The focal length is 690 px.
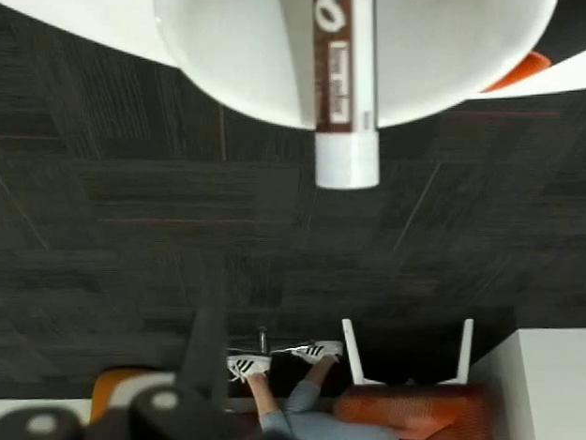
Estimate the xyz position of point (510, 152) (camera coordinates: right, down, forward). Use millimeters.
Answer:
(646, -199, 2071)

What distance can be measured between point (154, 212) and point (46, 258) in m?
0.607

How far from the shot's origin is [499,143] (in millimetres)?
2012

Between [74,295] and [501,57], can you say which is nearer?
[501,57]

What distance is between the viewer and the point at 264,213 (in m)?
2.374

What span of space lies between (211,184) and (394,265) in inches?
39.87

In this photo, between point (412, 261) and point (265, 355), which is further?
point (265, 355)

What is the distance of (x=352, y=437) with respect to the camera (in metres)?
3.554

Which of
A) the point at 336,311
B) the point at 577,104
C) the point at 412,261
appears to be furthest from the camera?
the point at 336,311

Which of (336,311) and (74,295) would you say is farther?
(336,311)

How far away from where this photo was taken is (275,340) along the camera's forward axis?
3785mm

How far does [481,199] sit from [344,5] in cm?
225.2

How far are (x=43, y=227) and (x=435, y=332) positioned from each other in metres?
2.224

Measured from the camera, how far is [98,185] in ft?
7.041

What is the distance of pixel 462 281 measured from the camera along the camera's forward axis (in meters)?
3.076

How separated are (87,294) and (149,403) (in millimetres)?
3029

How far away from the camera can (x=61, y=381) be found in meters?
4.388

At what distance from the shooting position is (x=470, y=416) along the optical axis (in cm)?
373.2

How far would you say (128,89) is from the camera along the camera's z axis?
1706 millimetres

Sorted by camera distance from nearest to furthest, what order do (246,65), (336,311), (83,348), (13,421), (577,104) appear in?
(13,421), (246,65), (577,104), (336,311), (83,348)

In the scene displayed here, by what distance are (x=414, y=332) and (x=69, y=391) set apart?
8.067 feet

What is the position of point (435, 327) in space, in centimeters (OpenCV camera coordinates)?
(76.4, 58.2, 368.4)

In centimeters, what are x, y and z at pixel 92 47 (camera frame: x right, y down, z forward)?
(-45.1, -38.7, 156.0)
